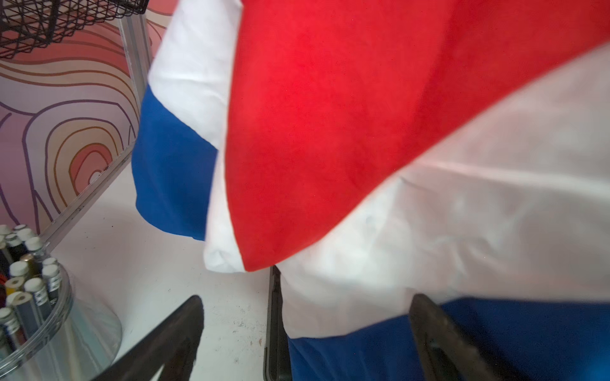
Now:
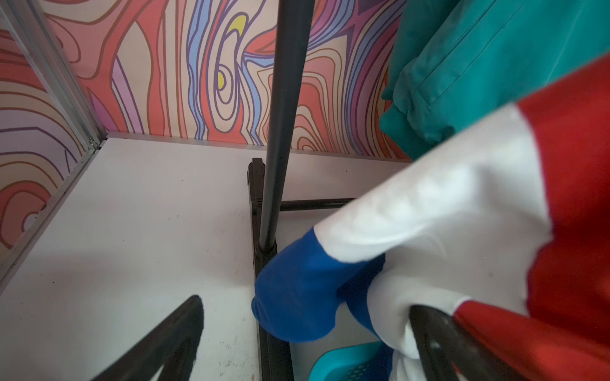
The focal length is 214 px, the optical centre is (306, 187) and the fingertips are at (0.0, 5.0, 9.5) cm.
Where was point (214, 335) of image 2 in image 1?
[231, 300]
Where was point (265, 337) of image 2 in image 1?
[276, 309]
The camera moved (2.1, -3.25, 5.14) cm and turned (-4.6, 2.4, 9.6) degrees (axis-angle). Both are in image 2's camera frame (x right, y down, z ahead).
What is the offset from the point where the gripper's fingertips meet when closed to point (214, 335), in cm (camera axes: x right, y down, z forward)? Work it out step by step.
Match in image 1: (231, 300)
Lens distortion: small
Corrected for the turn = (231, 300) rotated by (4.6, -2.4, -9.6) degrees = (242, 291)
Disparity in y = 291 − 335 = -44 px
Pixels from centre = 291 − 187 = 104 px
Depth = (focal length × move down − pixels from centre × move ahead) ÷ disparity = (214 × (-3.25) − 104 × 5.14) ÷ (-44) = (-695.5 − 534.56) ÷ (-44) = -1230.06 ÷ (-44) = 28.0 cm
Right of the camera ≈ -12.1 cm
Down from the camera ≈ 18.2 cm
Offset = (right, down, depth) − fingertips = (-12.1, 18.2, 28.0) − (0.0, 5.0, 9.5) = (-12.1, 13.2, 18.5) cm
If I closed now, would that point be between the fingertips? no
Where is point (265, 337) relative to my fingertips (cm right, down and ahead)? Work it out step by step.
Match in image 1: (276, 309)
Lens distortion: small
Corrected for the turn = (276, 309) rotated by (4.6, -2.4, -9.6) degrees = (287, 292)
Disparity in y = 292 − 337 = -45 px
Pixels from centre = 292 − 187 = 105 px
Depth = (focal length × move down − pixels from centre × move ahead) ÷ disparity = (214 × (-3.25) − 105 × 5.14) ÷ (-45) = (-695.5 − 539.7) ÷ (-45) = -1235.2 ÷ (-45) = 27.4 cm
Right of the camera ≈ -5.3 cm
Down from the camera ≈ 18.1 cm
Offset = (right, down, depth) − fingertips = (-5.3, 18.1, 27.4) − (0.0, 5.0, 9.5) = (-5.3, 13.1, 17.9) cm
If I closed now, would that point be between the fingertips? no
